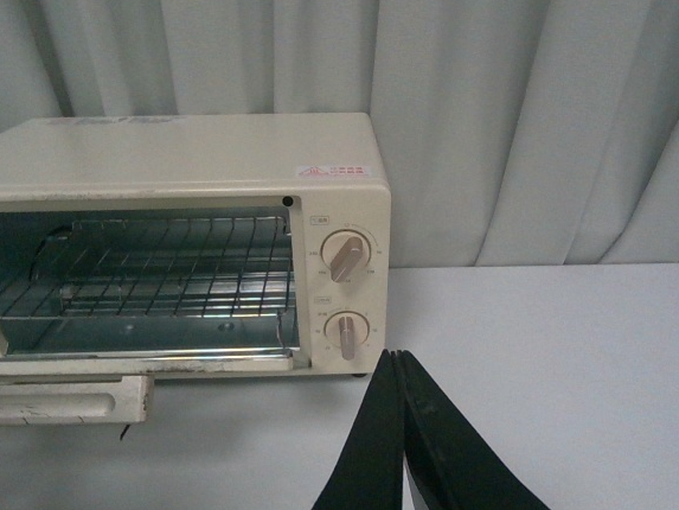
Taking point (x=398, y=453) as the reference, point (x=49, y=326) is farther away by 38.4 centimeters.
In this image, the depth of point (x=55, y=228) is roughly 47.9 centimeters.
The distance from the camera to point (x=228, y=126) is 45.0 centimeters.
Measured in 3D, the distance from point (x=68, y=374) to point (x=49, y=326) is 24.0 centimeters.
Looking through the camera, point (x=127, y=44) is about 45.2 centimeters away.
